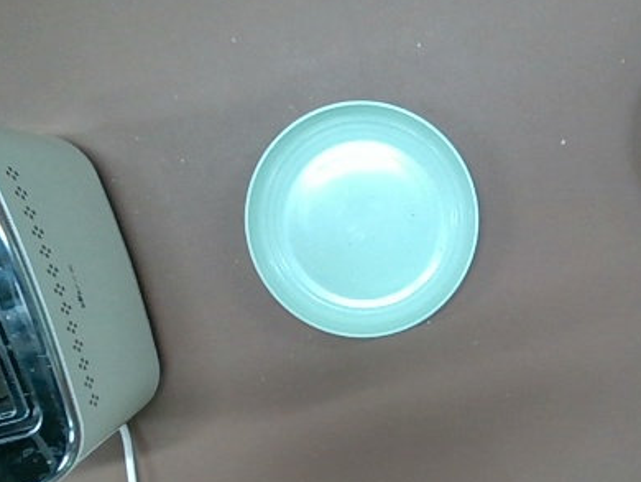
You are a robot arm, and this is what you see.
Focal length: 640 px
**Question:** Which side edge, left or right, would the toaster leave the frame through if it took the longest horizontal path out?
**Answer:** right

**Question:** In normalised coordinates running from -1 at the left edge to +1 at the right edge, is the toaster's horizontal coordinate negative or positive?
**Answer:** negative

